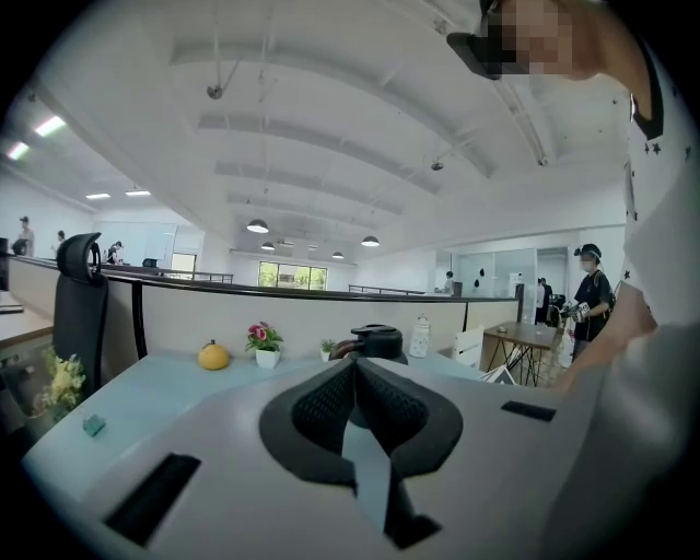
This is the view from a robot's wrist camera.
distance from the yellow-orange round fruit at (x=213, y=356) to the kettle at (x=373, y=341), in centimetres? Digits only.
48.5
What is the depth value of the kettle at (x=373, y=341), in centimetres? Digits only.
30.5
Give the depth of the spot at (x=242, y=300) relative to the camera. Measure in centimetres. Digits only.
50.6
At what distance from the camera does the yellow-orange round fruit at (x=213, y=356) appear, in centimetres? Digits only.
39.2
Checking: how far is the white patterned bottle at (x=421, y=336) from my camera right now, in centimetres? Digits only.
67.7
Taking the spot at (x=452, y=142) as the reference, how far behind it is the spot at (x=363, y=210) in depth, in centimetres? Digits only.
286.3
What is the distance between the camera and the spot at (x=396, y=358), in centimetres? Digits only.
31.5
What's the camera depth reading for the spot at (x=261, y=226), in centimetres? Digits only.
343.4
